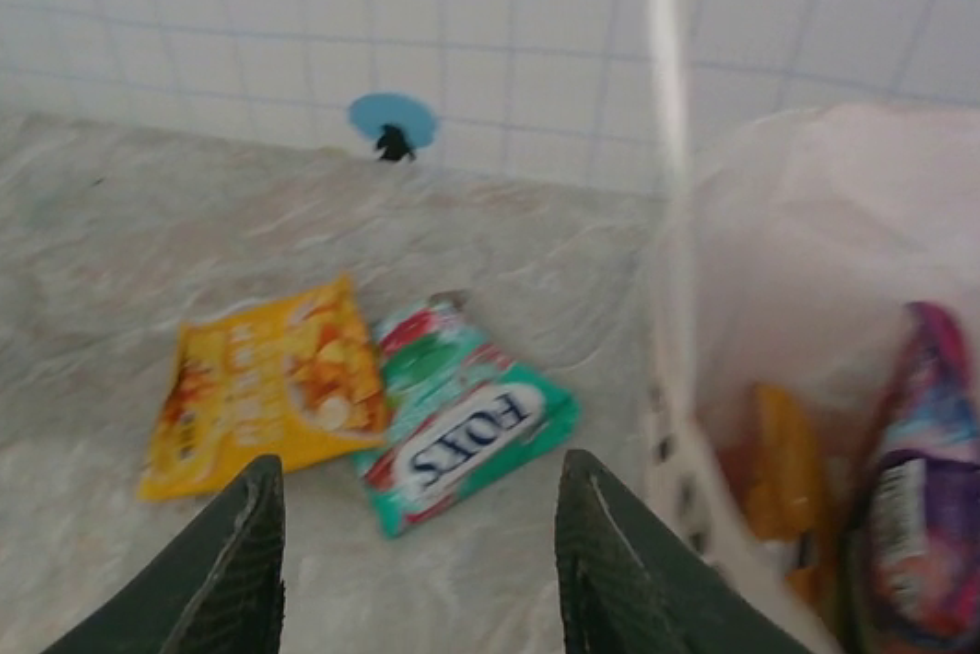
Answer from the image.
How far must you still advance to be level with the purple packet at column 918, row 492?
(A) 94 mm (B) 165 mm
A
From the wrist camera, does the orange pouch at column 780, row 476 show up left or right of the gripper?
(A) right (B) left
A
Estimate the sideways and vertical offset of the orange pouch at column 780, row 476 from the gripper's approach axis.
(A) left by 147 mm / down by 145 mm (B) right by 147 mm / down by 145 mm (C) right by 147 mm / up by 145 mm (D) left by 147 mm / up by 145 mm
B
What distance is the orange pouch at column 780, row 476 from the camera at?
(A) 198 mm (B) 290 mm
B
